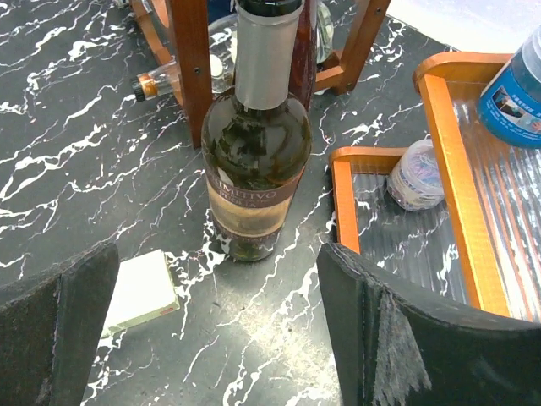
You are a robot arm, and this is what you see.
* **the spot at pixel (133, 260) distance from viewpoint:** 34.6 centimeters
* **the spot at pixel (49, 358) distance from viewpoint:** 8.7 centimeters
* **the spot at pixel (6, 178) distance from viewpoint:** 40.6 centimeters
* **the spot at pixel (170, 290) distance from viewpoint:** 33.8 centimeters
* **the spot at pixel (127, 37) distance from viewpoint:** 51.7 centimeters
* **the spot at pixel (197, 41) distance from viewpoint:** 31.1 centimeters
